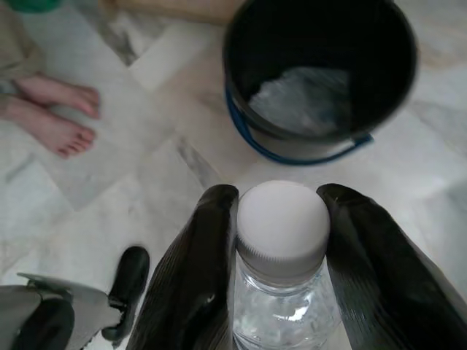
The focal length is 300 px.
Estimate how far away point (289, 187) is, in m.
0.095
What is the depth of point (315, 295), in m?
0.106
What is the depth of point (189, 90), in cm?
78.6
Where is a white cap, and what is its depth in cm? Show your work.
Position in the image: (282, 218)
Edges: (283, 181), (283, 283)
Size in the image = 283 - 181 = 102 px
Actual size ≈ 3.1 cm
Depth = focal length × actual size / size in the image = 300 × 3.1 / 102 = 9.1 cm
